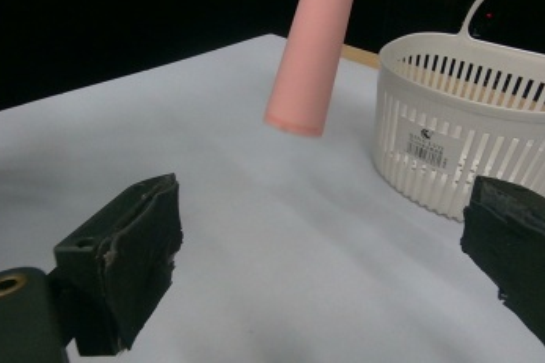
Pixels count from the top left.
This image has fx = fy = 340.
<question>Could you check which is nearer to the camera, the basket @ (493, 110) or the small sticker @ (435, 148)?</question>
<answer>the basket</answer>
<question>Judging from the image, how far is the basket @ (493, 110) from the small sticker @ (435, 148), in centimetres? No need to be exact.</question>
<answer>about 5 cm</answer>
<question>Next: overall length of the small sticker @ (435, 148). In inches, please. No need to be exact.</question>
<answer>about 2 in</answer>
